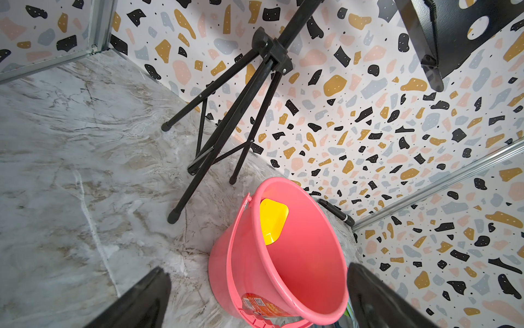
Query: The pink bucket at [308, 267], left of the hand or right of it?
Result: right
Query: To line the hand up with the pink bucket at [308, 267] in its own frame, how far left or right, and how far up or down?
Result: right by 9.7 centimeters / down by 23.2 centimeters
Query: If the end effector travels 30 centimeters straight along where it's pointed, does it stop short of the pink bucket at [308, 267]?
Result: no
